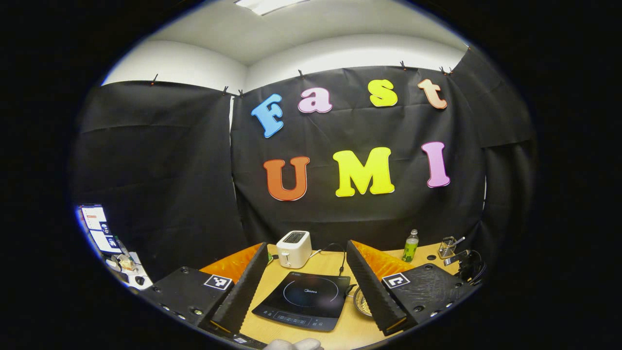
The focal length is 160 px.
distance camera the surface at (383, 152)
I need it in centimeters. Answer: 79.5
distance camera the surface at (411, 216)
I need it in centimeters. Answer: 74.6
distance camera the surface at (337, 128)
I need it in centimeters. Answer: 86.4
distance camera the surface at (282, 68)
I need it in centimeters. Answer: 125.7
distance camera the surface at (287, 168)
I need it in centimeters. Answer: 97.0
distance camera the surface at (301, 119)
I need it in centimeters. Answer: 93.3
